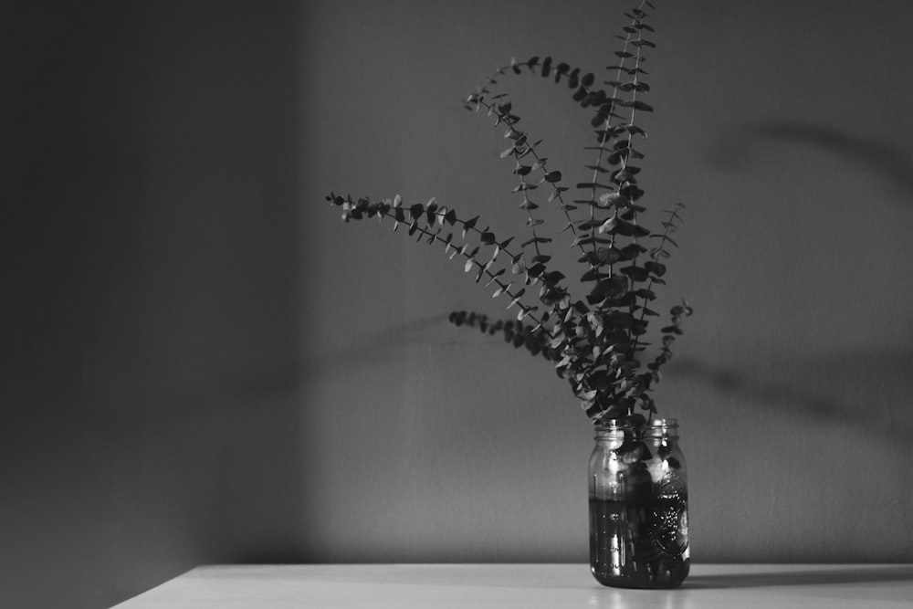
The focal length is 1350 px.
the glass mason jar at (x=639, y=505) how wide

7.9 centimetres

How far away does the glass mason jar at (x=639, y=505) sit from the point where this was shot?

110.1 centimetres

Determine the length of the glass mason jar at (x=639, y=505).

13.2 centimetres

